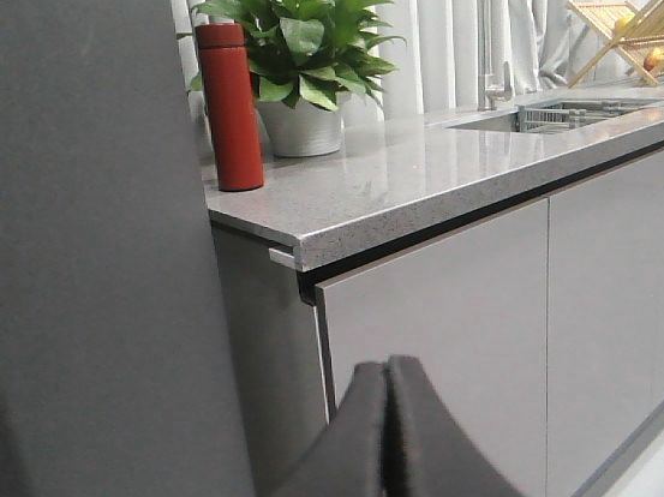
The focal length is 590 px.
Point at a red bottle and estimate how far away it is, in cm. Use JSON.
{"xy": [229, 105], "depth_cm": 81.8}
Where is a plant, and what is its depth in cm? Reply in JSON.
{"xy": [300, 46], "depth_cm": 93.2}
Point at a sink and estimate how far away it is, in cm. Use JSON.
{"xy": [566, 111], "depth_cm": 152.8}
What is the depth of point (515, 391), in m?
1.015
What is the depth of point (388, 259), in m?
0.738
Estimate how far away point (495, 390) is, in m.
0.971
